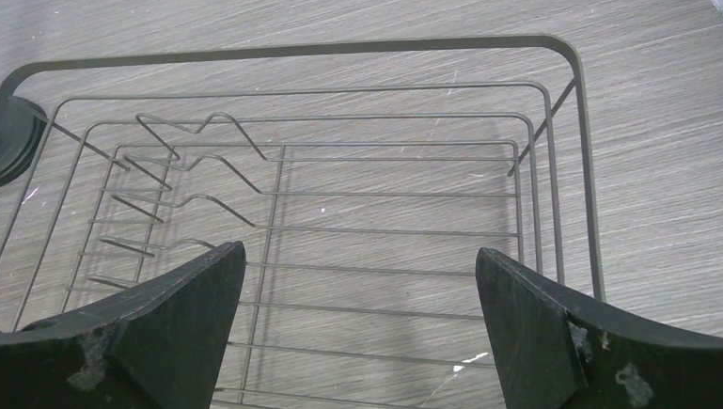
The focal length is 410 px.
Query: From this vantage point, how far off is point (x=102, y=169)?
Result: About 40.9 cm.
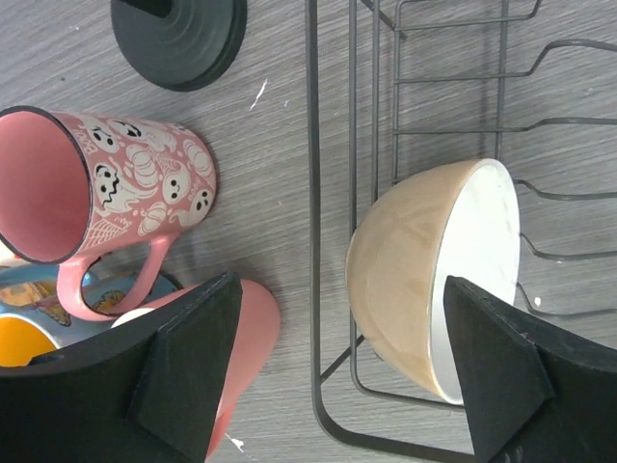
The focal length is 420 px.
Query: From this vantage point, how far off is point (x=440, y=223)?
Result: About 15.4 cm.
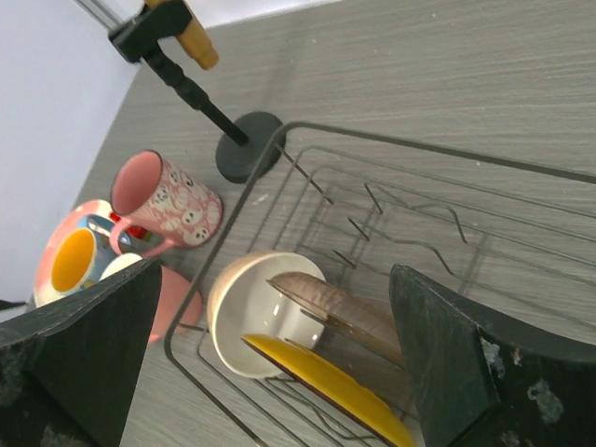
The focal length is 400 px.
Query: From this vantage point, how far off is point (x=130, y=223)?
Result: About 46.0 cm.
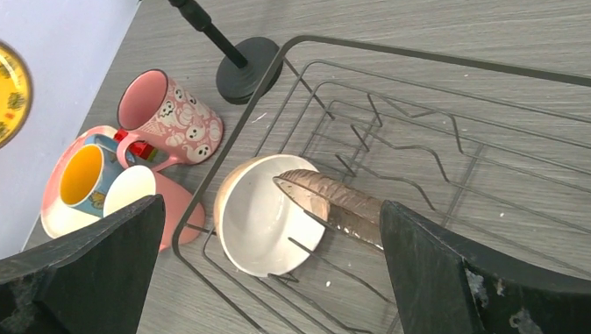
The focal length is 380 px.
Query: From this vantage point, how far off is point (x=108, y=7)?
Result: About 82.8 cm.
